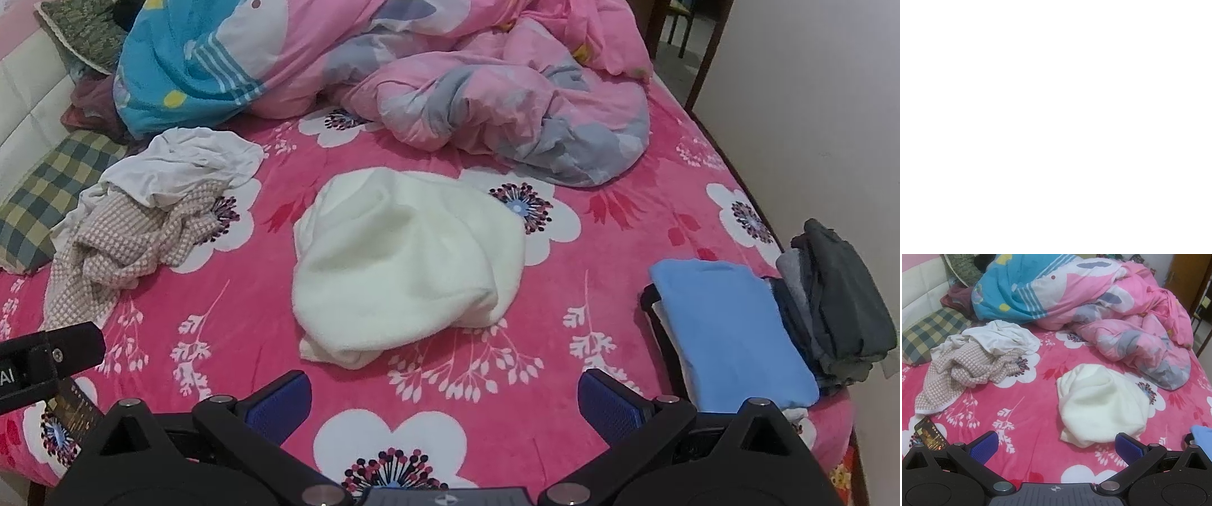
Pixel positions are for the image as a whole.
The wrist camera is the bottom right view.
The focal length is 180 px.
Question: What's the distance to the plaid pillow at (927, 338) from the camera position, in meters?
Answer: 0.748 m

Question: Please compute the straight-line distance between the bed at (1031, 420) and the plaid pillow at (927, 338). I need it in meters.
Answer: 0.692 m

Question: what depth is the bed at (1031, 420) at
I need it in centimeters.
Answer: 60.1 cm

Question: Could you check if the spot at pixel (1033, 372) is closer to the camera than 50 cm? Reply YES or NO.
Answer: NO

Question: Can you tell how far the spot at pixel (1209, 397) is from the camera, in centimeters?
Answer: 82.5 cm

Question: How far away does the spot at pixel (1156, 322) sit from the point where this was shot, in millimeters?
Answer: 973 mm

